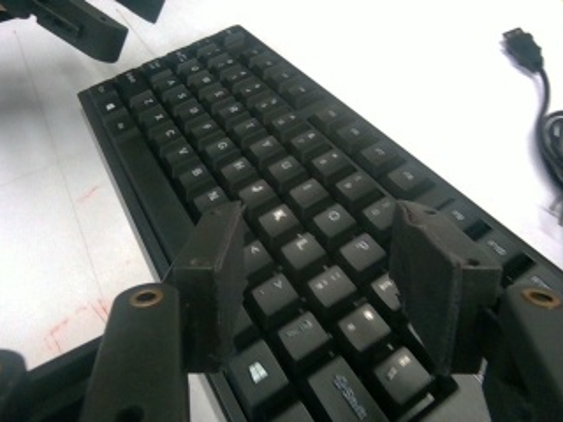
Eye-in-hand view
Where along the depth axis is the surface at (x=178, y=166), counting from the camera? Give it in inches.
7.6 in
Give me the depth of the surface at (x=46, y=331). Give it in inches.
6.5 in
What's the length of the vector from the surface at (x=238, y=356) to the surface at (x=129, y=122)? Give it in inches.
6.2 in
